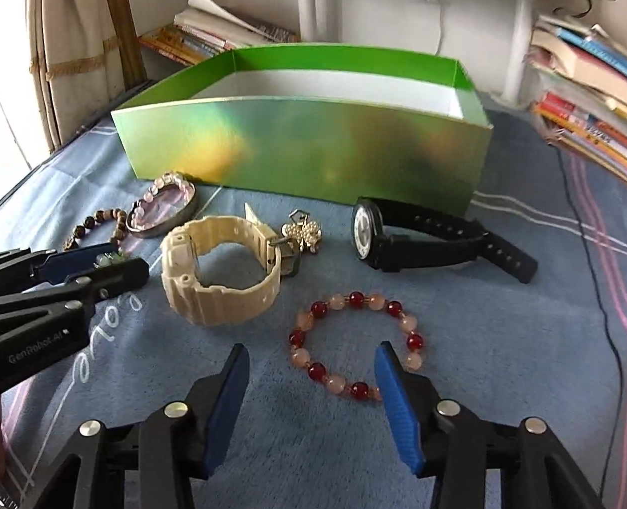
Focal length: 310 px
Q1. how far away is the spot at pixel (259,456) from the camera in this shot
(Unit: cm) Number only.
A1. 10.4

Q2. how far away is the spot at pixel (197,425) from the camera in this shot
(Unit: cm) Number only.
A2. 6.7

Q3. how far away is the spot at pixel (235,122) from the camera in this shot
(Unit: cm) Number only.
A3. 17.7

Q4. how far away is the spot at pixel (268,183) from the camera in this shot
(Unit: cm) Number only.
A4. 20.9

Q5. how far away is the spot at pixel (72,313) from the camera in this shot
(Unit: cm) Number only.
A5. 8.6

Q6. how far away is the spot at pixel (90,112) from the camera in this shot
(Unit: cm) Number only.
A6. 39.8

